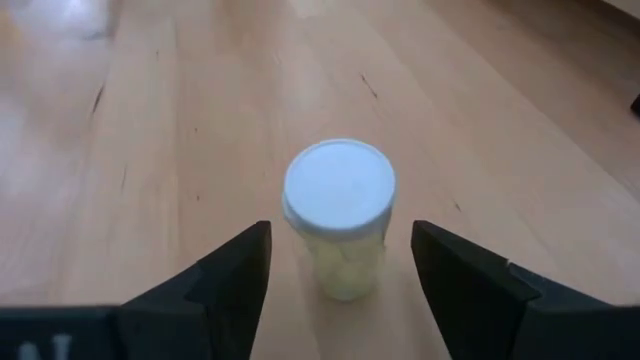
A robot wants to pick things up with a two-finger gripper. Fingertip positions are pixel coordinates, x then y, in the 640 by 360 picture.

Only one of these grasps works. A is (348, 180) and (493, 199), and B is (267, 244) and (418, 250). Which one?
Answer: B

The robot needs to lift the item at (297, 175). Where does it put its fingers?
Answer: [[273, 237], [410, 229]]

